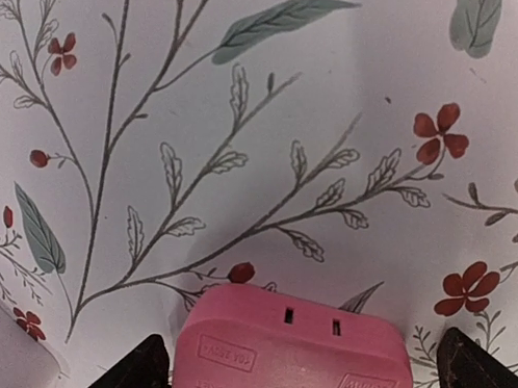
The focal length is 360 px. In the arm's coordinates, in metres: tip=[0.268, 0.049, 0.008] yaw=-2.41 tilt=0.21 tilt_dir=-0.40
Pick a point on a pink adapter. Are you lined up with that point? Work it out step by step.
Pink adapter: pixel (265, 356)
Where the gripper would land: (302, 354)
Gap right in the image ≈ -0.008 m
Gap up in the image ≈ 0.010 m
Image right, in the arm's axes = (cos(yaw), sin(yaw)) = (cos(-2.41), sin(-2.41)) = (-0.744, -0.668)
Image up, in the arm's axes = (-sin(yaw), cos(yaw)) = (0.668, -0.744)
Move = gap right × image right + gap up × image up = -0.008 × (-0.744, -0.668) + 0.010 × (0.668, -0.744) = (0.013, -0.002) m
Target = tip + move = (0.268, 0.049) + (0.013, -0.002) = (0.281, 0.047) m
Distance to move = √(0.013² + (-0.002)²) = 0.013 m
Lined up (within 0.02 m)? 0.013 < 0.02, so yes
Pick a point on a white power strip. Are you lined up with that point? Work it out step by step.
White power strip: pixel (24, 368)
Where the gripper would land: (302, 354)
Gap right in the image ≈ -0.109 m
Gap up in the image ≈ -0.023 m
Image right, in the arm's axes = (cos(yaw), sin(yaw)) = (cos(-2.41), sin(-2.41)) = (-0.744, -0.668)
Image up, in the arm's axes = (-sin(yaw), cos(yaw)) = (0.668, -0.744)
Move = gap right × image right + gap up × image up = -0.109 × (-0.744, -0.668) + (-0.023) × (0.668, -0.744) = (0.066, 0.090) m
Target = tip + move = (0.268, 0.049) + (0.066, 0.090) = (0.334, 0.139) m
Distance to move = √(0.066² + 0.090²) = 0.112 m
Lined up (within 0.02 m)? 0.112 ≥ 0.02, so no
